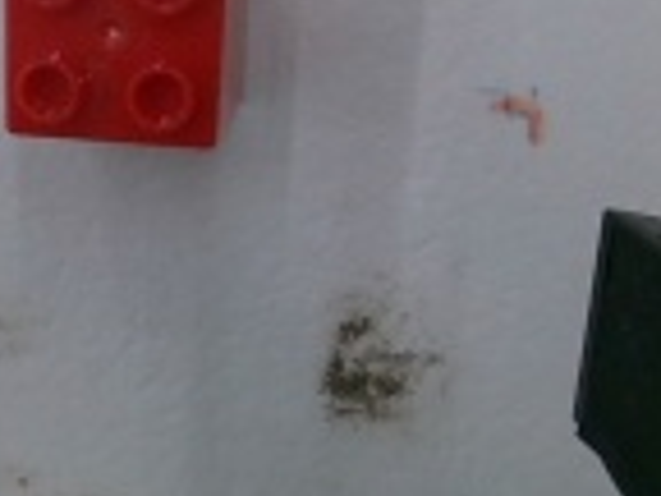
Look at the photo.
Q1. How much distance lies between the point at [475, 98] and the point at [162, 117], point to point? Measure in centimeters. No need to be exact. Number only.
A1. 6

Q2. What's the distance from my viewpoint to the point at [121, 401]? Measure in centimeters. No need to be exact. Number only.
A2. 20

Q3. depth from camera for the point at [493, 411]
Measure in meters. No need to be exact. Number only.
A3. 0.20

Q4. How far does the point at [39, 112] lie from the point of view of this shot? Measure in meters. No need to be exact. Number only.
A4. 0.14

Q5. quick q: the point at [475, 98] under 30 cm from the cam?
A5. yep

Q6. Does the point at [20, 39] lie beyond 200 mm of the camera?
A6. nope

